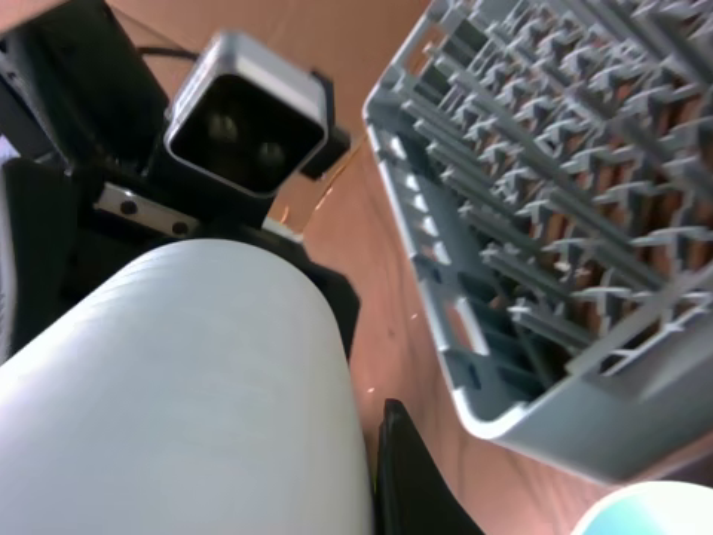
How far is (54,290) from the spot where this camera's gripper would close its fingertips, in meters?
0.091

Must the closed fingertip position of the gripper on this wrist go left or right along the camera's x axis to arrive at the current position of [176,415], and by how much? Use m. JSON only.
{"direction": "left", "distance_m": 0.022}

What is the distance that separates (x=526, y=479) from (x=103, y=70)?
344 millimetres

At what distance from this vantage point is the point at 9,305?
119 millimetres

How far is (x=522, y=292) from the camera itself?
0.377 metres

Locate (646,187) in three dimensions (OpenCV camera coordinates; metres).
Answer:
(0.189, -0.052, 0.311)

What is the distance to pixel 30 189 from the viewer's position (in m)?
0.136

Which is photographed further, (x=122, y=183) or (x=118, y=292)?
(x=122, y=183)

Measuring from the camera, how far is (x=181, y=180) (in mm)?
176

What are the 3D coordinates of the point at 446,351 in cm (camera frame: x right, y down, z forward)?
(5.6, 5.2, 29.7)

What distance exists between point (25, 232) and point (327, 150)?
95 mm

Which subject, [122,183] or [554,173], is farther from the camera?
[554,173]

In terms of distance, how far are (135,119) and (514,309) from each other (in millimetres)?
215

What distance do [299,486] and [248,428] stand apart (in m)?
0.012

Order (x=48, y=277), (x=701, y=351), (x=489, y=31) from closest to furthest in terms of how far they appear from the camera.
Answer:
(x=48, y=277), (x=701, y=351), (x=489, y=31)

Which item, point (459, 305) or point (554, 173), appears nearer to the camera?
point (459, 305)

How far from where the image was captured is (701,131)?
294 mm

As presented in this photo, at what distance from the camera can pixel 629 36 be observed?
1.194 ft

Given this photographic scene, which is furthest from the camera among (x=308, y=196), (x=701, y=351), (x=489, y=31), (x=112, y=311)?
(x=308, y=196)

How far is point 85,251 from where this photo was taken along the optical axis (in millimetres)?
168

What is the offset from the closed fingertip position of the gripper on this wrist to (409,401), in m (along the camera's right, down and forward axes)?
(0.051, 0.096, 0.373)

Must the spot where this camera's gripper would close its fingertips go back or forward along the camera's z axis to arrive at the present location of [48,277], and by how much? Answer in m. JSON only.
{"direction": "forward", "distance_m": 0.032}

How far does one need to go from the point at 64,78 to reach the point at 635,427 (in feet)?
1.012

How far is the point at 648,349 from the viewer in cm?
21.8

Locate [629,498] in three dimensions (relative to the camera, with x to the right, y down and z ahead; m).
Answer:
(0.128, 0.109, 0.225)

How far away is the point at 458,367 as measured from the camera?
293 mm
